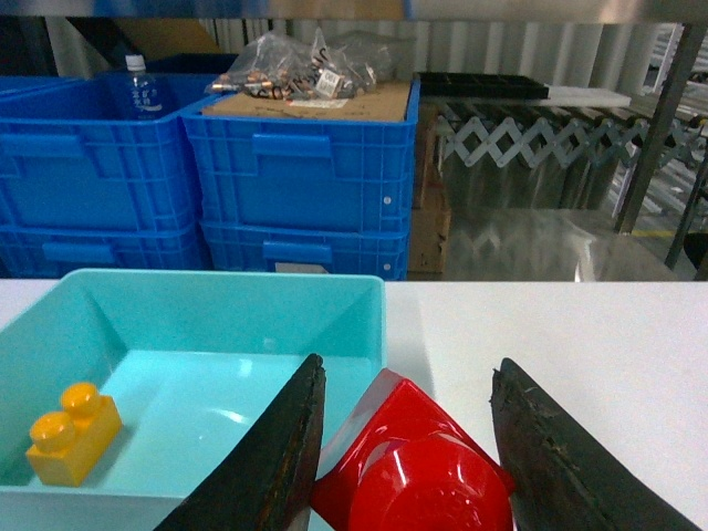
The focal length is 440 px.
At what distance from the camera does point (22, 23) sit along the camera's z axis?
114.2 cm

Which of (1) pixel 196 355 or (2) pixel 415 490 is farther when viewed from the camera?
(1) pixel 196 355

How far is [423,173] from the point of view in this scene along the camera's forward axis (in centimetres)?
102.8

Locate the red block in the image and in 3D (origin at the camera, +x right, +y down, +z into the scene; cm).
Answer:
(415,470), at (0.9, 3.2, 7.2)

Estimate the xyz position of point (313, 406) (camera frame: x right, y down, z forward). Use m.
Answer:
(-0.009, 0.025, 0.083)

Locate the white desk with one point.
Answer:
(553, 321)

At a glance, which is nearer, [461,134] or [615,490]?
[615,490]

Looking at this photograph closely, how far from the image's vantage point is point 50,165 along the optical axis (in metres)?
0.593

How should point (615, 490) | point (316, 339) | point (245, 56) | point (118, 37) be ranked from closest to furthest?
point (615, 490), point (316, 339), point (245, 56), point (118, 37)

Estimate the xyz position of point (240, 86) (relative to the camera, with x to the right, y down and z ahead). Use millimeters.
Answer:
(-205, -325, 760)

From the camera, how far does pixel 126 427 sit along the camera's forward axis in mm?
398

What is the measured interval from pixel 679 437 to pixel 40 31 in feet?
5.191

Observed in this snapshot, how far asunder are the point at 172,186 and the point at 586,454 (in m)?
0.642

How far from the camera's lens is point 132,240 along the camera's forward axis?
64.4 cm

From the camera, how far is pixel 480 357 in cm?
49.4

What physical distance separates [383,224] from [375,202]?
3.3 cm

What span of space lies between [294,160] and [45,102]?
1.649 ft

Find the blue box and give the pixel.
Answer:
(278, 290)

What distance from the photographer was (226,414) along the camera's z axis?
0.416 meters

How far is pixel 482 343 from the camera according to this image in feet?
1.690
